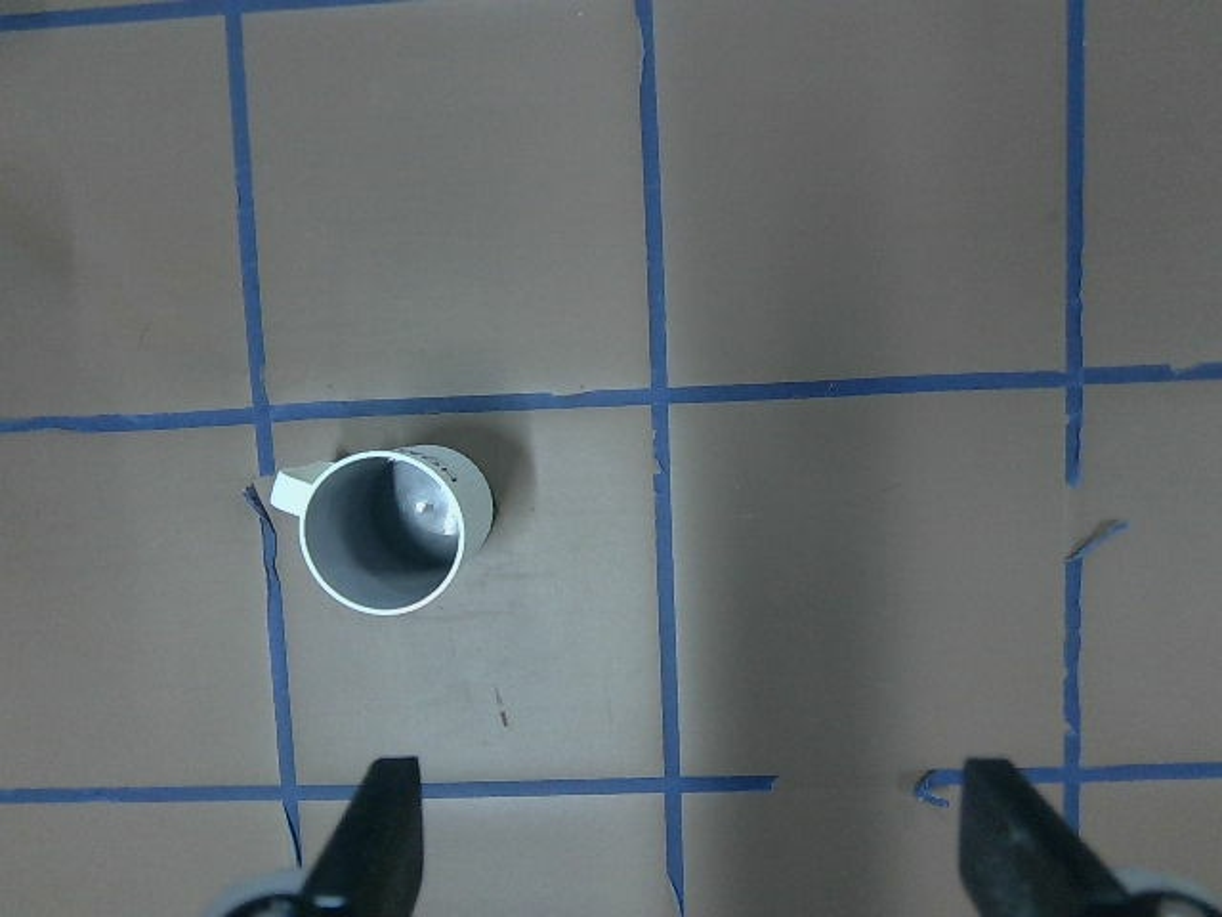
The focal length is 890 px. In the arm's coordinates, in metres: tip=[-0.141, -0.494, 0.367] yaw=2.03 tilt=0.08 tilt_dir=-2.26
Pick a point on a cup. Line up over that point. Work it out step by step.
Cup: at (392, 516)
Going straight down, the gripper lands at: (662, 532)
Gap right in the picture: about -0.165 m
Gap up in the picture: about 0.012 m
Picture right, in the arm's axes = (cos(yaw), sin(yaw)) = (cos(2.03), sin(2.03)) = (-0.443, 0.896)
Picture up, in the arm's axes = (-sin(yaw), cos(yaw)) = (-0.896, -0.443)
Move = gap right * picture right + gap up * picture up = -0.165 * (-0.443, 0.896) + 0.012 * (-0.896, -0.443) = (0.062, -0.153) m
Target = tip + move = (-0.141, -0.494) + (0.062, -0.153) = (-0.079, -0.647) m
Distance to move = sqrt(0.062^2 + (-0.153)^2) = 0.165 m
Already lined up (within 0.02 m)? 0.165 >= 0.02, so no
